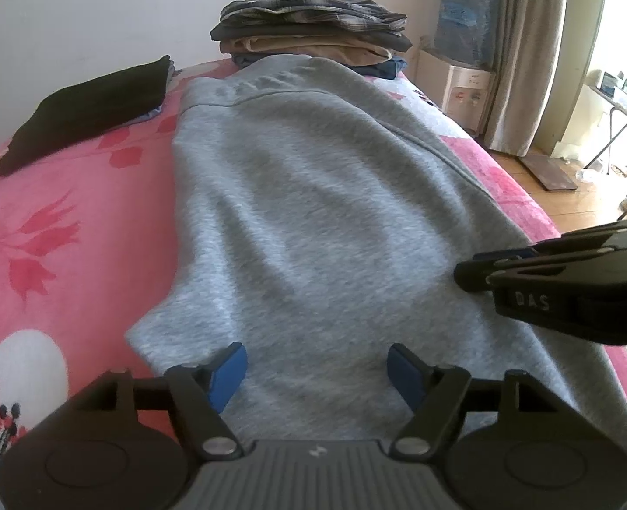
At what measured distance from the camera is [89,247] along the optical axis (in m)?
0.218

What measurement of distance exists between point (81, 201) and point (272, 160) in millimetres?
195

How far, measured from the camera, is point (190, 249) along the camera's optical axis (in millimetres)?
166

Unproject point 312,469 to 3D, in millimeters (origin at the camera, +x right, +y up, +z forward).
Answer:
(0, -41, 53)

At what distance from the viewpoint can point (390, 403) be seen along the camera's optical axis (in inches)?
5.24

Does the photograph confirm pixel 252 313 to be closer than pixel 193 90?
Yes

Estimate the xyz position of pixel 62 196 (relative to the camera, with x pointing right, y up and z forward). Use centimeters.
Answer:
(-26.1, 6.7, 26.5)

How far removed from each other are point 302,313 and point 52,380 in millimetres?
166

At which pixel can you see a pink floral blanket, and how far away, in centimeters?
[73, 238], 22.6 centimeters

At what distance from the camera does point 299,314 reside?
0.509 ft

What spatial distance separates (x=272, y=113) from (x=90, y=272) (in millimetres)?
207

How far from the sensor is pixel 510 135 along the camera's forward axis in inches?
45.95

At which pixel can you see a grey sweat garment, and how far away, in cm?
[314,194], 21.9 cm

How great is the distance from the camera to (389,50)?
0.396 m

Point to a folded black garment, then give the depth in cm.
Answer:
(91, 111), 37.2 cm

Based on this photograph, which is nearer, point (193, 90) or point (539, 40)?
point (193, 90)

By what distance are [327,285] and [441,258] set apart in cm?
7.2

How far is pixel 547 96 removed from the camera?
3.106ft

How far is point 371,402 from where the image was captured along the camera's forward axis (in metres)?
0.132

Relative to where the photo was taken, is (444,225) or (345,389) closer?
(345,389)
